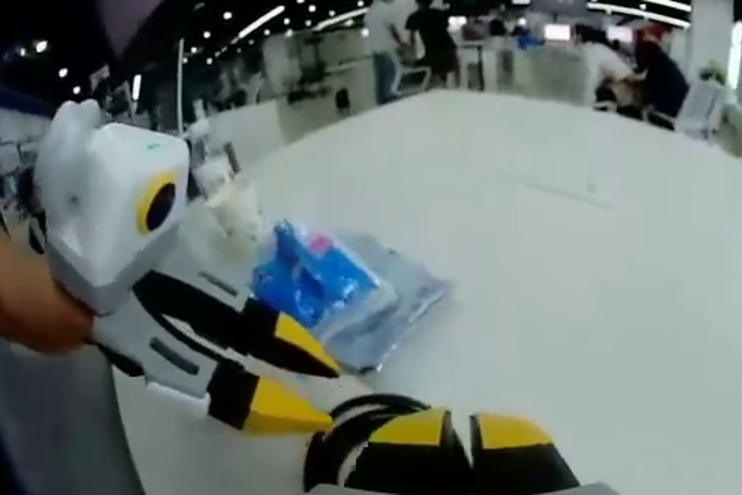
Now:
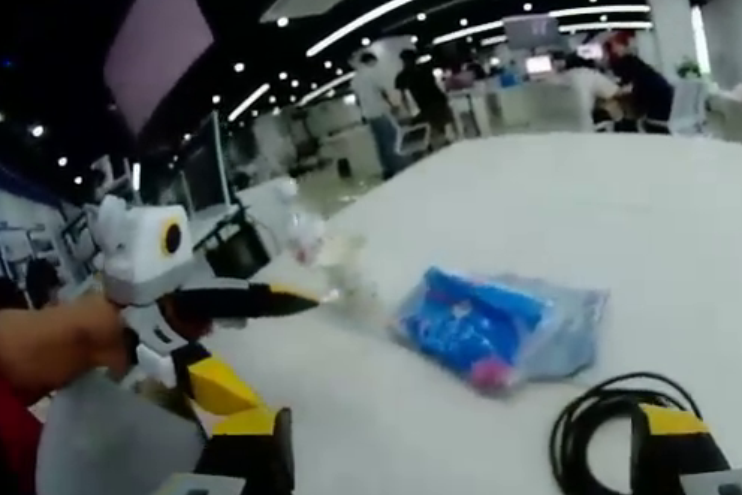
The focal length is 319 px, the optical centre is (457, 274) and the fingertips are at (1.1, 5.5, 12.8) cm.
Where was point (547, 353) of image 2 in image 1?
[346, 339]
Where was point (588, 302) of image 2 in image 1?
[424, 292]
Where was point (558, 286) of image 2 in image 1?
[415, 265]
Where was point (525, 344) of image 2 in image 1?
[324, 325]
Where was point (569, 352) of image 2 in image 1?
[371, 344]
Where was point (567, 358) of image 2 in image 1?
[367, 350]
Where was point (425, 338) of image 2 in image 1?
[261, 293]
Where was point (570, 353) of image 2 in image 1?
[371, 346]
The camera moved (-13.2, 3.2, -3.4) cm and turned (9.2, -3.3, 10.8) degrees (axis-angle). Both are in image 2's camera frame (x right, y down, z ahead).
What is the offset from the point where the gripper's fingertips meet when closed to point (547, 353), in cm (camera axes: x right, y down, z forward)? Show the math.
Same point in image 1: (346, 339)
Lens distortion: small
Corrected for the turn = (346, 339) rotated by (-9.2, 3.3, -10.8) degrees = (380, 412)
Parallax in x = 380 - 547 = -167 px
Pixels from centre = 380 - 457 = -77 px
Depth = (focal length · move right - pixels from centre · move ahead) / parallax = (319 · (-13.2) - (-77) · (-3.4)) / (-167) = (-4210.8 - 261.8) / (-167) = -4472.6 / (-167) = 26.8 cm
Right of the camera ≈ 8.0 cm
Down from the camera ≈ 7.0 cm
From the fingertips = (right, down, depth) - fingertips = (8.0, 7.0, 26.8) - (1.1, 5.5, 12.8) = (6.9, 1.5, 14.0) cm
Would closing now pinch that exact spot? no
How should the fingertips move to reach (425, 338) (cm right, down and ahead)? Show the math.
Same point in image 1: (261, 293)
Lens distortion: too large to triangulate
Estimated depth ≈ 29.9 cm
Right of the camera ≈ -3.1 cm
Down from the camera ≈ 6.2 cm
From the fingertips = (right, down, depth) - fingertips = (-3.1, 6.2, 29.9) - (1.1, 5.5, 12.8) = (-4.2, 0.7, 17.1) cm
Would closing now pinch that exact spot? no
